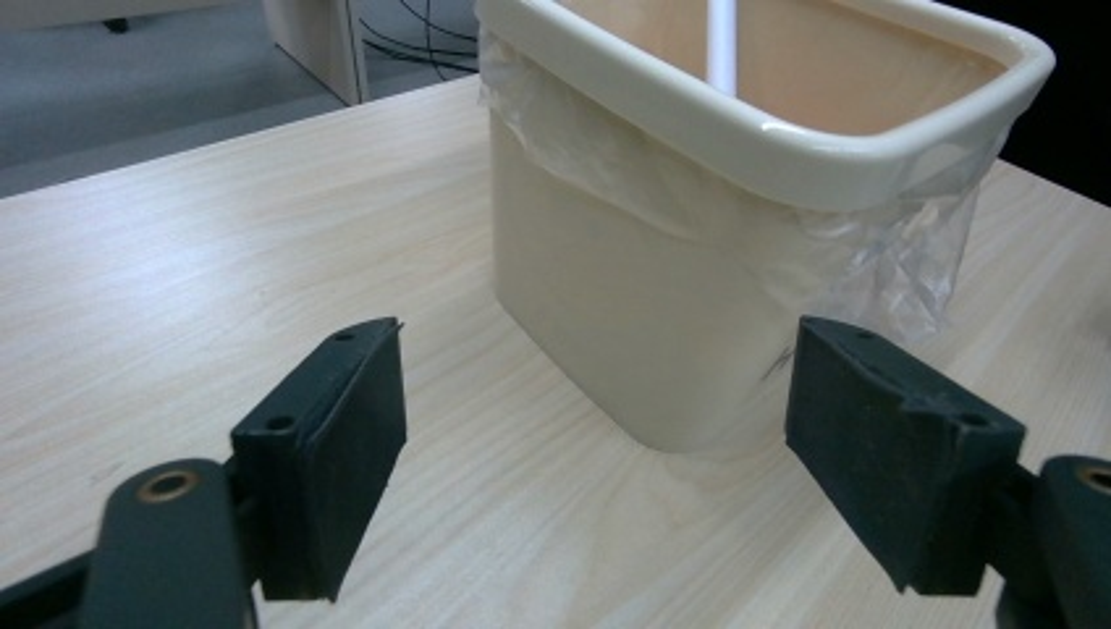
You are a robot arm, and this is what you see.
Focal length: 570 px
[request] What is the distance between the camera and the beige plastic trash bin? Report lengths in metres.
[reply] about 0.160 m
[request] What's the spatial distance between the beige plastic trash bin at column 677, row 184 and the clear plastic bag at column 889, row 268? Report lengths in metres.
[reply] about 0.087 m
